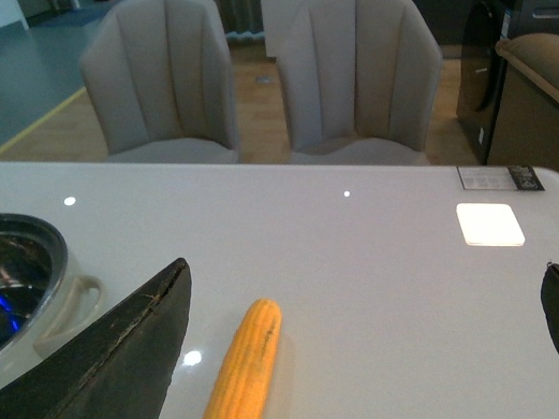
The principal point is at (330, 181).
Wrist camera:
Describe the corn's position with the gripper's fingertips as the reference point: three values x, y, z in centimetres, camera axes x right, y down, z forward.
(-8.7, 16.5, 25.5)
